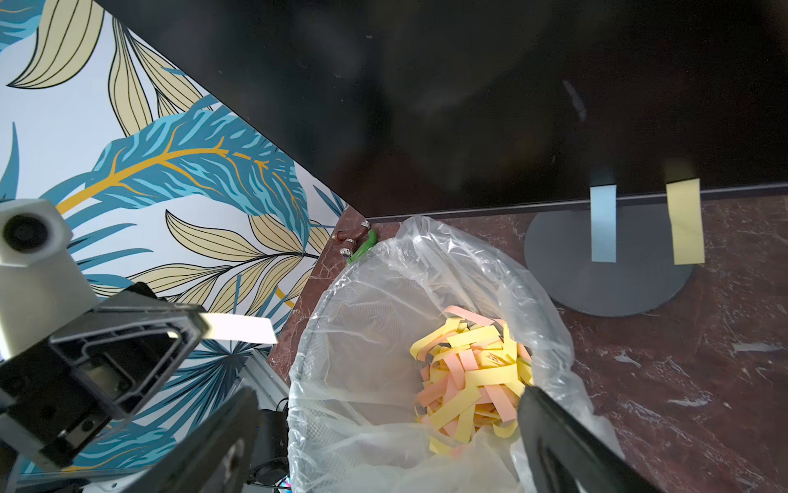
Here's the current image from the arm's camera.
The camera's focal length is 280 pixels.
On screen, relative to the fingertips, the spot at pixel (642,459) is lower.
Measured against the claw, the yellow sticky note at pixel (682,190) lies right.
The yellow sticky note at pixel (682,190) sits 23.6 cm from the camera.
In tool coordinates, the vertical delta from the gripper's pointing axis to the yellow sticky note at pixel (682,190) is 1.9 cm up.
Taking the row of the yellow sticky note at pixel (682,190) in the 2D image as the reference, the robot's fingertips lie below it.
